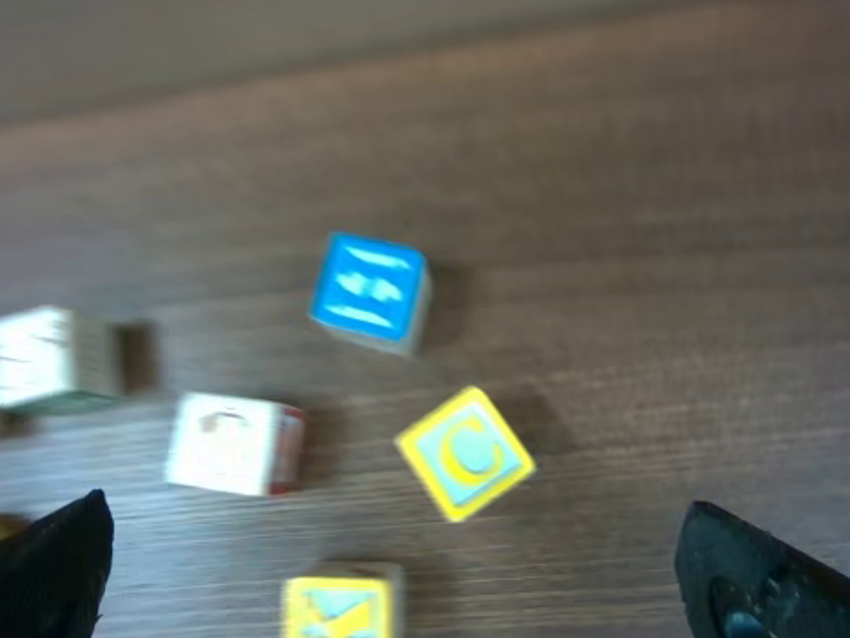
For the wooden cube located at <238, 439> to get to the blue cube located at <374, 287>, it must be dragged across the image to the right.
The side of the image the wooden cube located at <238, 439> must move toward to reach the yellow cube located at <463, 450> is the right.
The blue cube located at <374, 287> is the target; the vertical direction the yellow cube located at <463, 450> needs to travel in the image is up.
The vertical direction in the picture that takes the blue cube located at <374, 287> to the wooden cube located at <238, 439> is down.
